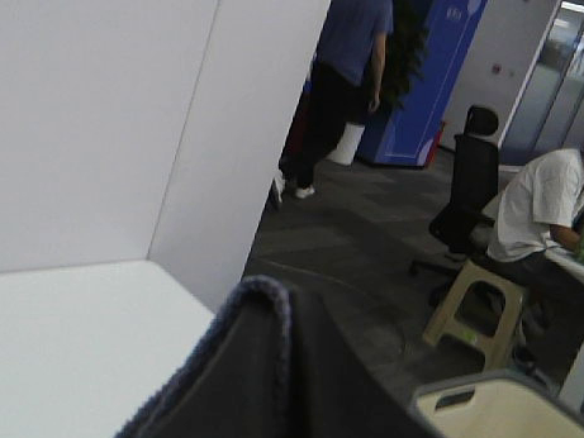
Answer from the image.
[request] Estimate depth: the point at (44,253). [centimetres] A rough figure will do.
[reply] 111 centimetres from the camera.
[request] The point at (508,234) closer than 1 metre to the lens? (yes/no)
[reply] No
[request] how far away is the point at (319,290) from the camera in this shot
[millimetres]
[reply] Maybe 3304 millimetres.
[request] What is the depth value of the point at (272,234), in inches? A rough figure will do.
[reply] 150 inches.
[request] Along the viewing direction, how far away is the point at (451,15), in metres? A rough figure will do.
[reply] Roughly 5.97 metres.
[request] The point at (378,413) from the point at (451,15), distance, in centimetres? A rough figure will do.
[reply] Straight line: 640 centimetres.
